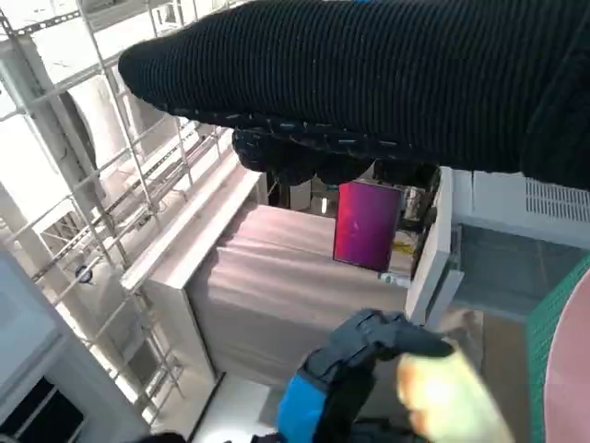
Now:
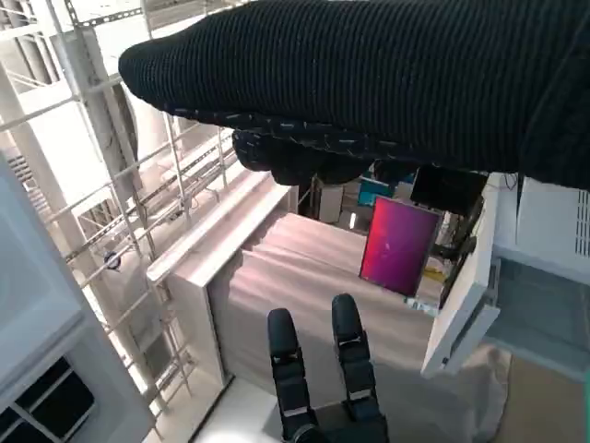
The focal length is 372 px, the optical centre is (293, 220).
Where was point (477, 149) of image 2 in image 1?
on the gripper
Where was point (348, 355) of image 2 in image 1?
moved
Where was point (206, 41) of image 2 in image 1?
on the gripper
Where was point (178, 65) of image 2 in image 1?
on the gripper
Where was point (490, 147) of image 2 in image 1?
on the gripper
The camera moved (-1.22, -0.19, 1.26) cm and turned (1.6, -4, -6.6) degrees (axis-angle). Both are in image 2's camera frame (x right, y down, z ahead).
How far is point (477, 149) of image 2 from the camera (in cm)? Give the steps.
In image 1: it moves with the camera, so can't triangulate
Depth by eye ≈ 6.0 cm
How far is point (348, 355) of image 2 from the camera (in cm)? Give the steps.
In image 1: it moved, so can't triangulate
Depth by eye ≈ 22.4 cm
